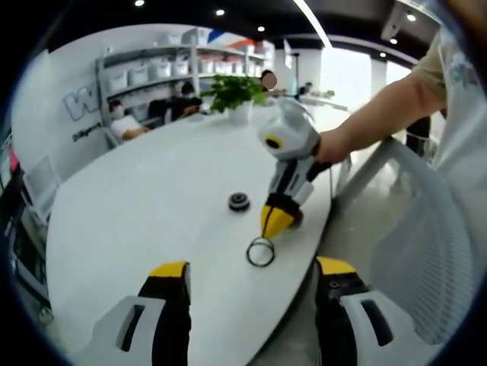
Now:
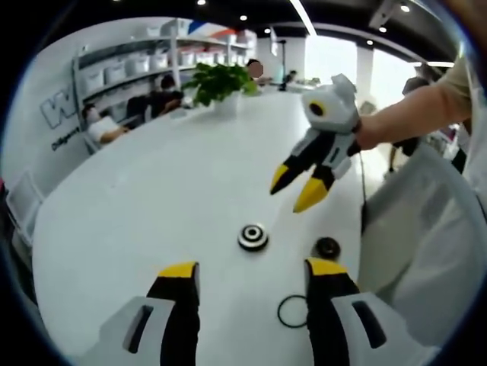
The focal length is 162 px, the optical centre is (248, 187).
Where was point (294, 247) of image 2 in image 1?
hidden
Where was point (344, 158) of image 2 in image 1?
moved
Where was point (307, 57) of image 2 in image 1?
[322, 69]
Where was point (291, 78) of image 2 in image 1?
[306, 90]
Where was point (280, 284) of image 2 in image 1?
[253, 234]
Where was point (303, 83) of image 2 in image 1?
[318, 95]
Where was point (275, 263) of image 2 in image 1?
[253, 220]
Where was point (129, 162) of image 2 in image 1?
[152, 154]
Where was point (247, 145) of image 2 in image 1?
[250, 146]
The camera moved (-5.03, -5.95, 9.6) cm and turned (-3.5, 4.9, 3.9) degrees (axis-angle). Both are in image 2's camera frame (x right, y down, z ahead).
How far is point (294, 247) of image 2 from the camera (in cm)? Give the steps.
Match in image 1: hidden, so can't triangulate
Depth by eye ~ 21.9 cm
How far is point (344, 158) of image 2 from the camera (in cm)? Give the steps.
Match in image 1: it moved, so can't triangulate
Depth by eye ~ 17.4 cm
